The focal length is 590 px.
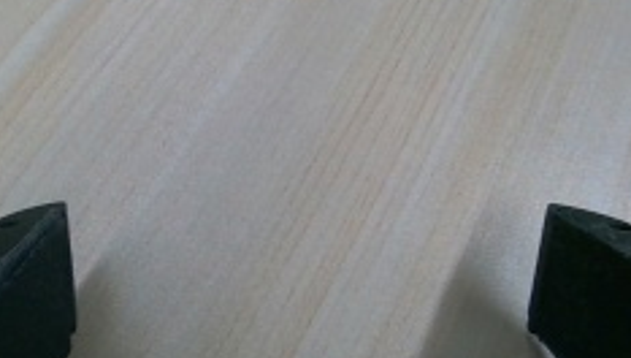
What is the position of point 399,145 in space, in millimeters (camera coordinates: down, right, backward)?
(-7, 16, -120)

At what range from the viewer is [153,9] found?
128 millimetres

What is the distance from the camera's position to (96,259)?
0.102m

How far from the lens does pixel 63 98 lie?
0.116m

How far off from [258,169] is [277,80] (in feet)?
0.070

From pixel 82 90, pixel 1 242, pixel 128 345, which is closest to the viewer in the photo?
pixel 1 242

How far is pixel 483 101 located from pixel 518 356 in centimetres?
5.2

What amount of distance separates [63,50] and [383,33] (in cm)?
6.9

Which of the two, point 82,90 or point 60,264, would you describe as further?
point 82,90

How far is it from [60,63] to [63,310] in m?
0.062

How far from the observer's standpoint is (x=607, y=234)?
0.268 feet

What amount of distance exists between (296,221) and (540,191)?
0.048m

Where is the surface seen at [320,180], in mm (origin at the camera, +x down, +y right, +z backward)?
(0, 1, -115)

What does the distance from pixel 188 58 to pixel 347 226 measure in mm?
50

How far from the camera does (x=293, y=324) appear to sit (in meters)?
0.102

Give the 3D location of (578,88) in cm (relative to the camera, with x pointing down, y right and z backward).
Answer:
(-1.9, 5.5, -13.2)

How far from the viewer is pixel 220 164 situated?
0.114m

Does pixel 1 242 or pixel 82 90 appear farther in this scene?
pixel 82 90

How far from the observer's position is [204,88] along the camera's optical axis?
0.397 ft

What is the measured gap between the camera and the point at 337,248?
109mm

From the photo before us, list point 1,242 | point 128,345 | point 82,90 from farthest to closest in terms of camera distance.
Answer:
point 82,90 > point 128,345 > point 1,242

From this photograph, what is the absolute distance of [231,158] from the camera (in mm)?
115

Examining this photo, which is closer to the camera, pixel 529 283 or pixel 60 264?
pixel 60 264
